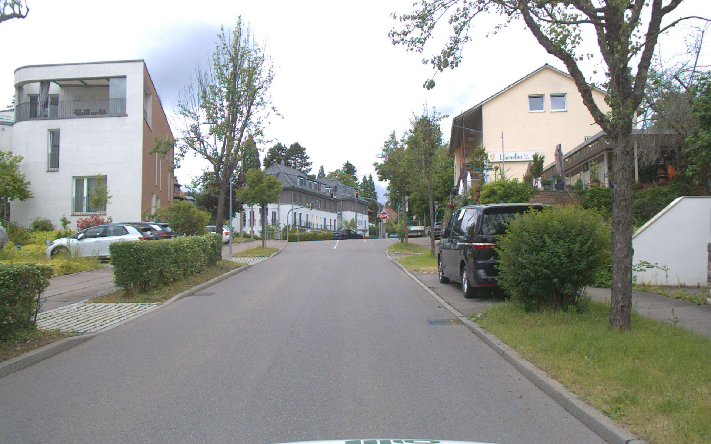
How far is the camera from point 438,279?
16494mm

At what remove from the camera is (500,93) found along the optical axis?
40296 mm

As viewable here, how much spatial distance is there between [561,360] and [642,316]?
320 centimetres

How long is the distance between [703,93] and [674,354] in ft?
51.9

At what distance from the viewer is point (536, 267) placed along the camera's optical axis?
8.76m

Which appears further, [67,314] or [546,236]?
[67,314]

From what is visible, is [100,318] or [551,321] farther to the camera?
[100,318]

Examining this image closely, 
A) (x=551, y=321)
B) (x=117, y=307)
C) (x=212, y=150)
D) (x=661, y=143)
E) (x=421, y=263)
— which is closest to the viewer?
(x=551, y=321)

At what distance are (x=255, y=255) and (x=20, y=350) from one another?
2271cm

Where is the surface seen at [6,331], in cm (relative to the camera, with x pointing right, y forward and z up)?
(-451, 761, -137)

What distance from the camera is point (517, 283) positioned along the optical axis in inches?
369

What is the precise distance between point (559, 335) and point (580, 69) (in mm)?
3292

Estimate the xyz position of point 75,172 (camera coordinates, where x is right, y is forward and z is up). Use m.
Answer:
(-18.05, 37.74, 2.79)

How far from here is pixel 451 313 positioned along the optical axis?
10.7 m

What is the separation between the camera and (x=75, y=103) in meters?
41.7

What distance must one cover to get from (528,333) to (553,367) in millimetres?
1528

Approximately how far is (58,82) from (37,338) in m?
35.2

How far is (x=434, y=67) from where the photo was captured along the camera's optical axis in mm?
9291

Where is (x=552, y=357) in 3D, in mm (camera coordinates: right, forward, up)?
(2009, 6283, -1393)

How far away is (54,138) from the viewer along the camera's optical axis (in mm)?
39054

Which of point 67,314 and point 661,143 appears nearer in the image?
point 67,314

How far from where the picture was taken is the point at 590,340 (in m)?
6.55

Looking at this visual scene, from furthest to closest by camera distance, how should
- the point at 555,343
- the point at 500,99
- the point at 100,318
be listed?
the point at 500,99, the point at 100,318, the point at 555,343
